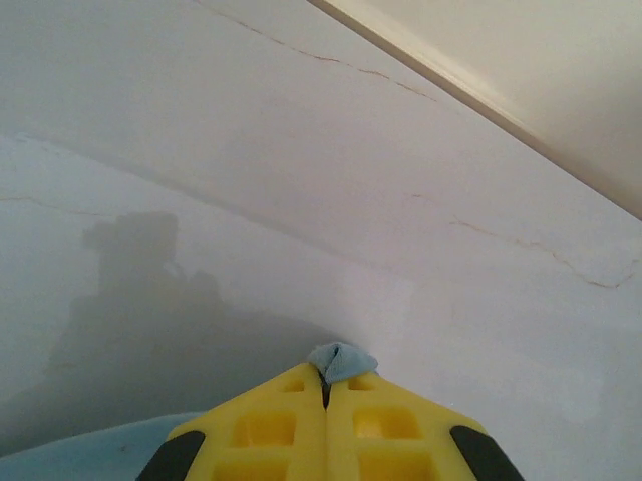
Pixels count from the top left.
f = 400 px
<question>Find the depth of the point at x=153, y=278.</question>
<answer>Roughly 169 mm.</answer>
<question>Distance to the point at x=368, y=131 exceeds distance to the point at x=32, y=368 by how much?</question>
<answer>Just about 62 mm.</answer>
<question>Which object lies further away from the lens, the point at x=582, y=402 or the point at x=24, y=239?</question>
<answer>The point at x=582, y=402 lies farther out.</answer>
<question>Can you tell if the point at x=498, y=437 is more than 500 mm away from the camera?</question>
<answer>No</answer>
